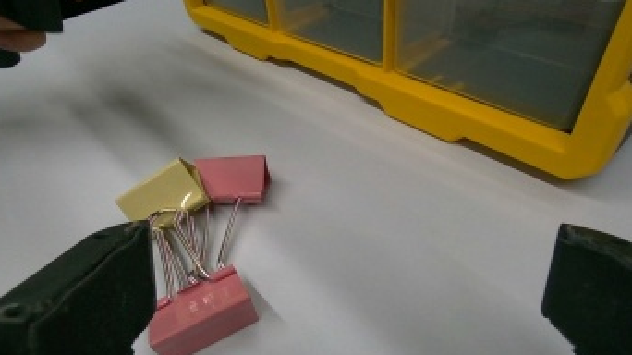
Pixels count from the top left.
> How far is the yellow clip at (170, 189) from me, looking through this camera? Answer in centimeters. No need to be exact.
21
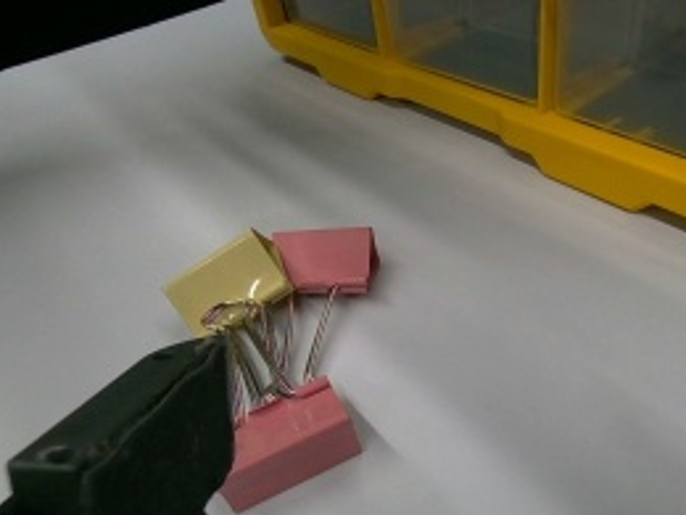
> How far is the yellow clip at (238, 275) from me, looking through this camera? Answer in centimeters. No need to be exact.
21
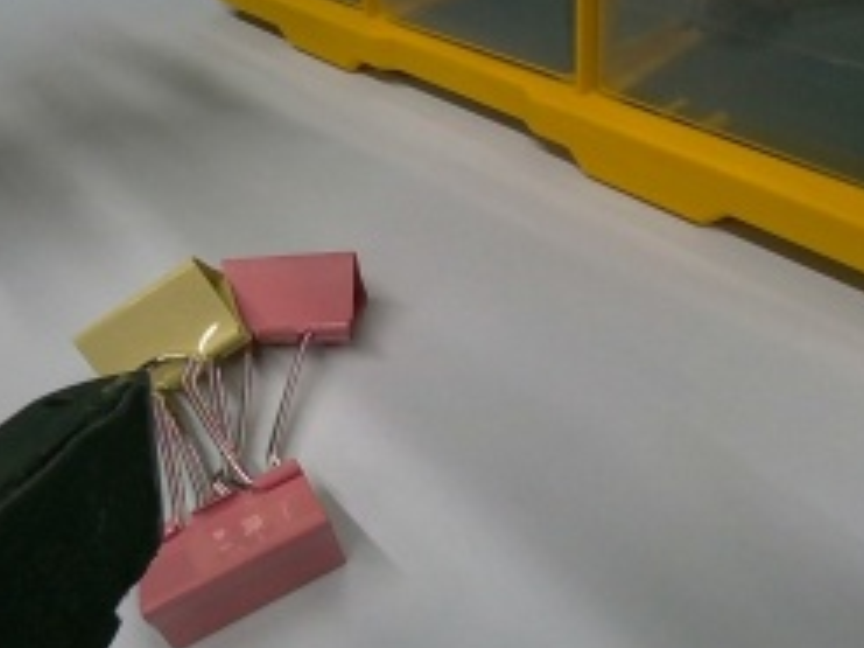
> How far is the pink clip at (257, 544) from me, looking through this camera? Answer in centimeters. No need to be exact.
16
